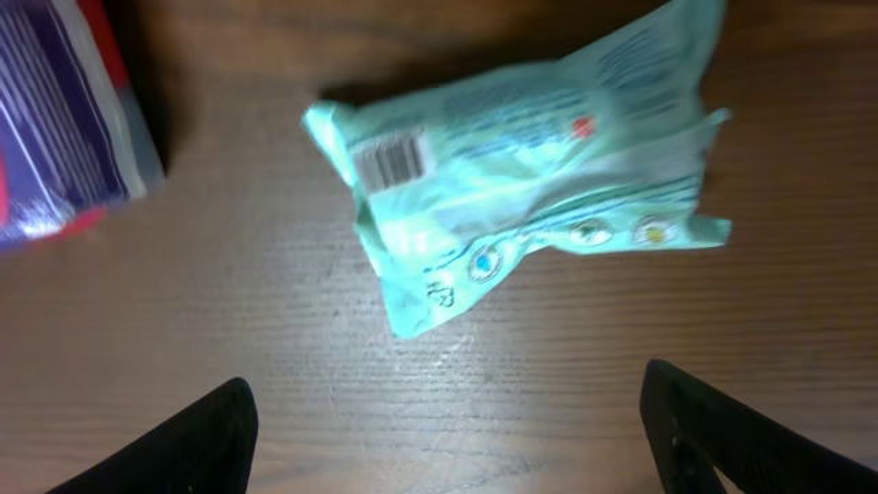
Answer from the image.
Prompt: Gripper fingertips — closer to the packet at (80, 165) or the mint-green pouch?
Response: The mint-green pouch

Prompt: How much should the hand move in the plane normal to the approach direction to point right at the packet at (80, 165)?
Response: 0.095 m to the left and 0.042 m up

